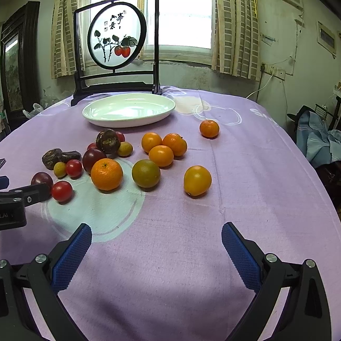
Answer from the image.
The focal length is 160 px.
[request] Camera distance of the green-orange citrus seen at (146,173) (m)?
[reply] 0.204 meters
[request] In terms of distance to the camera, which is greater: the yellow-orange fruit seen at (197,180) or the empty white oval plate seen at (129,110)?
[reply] the empty white oval plate
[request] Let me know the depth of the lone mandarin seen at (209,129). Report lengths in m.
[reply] 0.332 meters
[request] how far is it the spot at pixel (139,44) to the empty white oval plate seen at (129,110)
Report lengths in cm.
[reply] 24.8 centimeters
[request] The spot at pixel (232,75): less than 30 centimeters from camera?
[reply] no
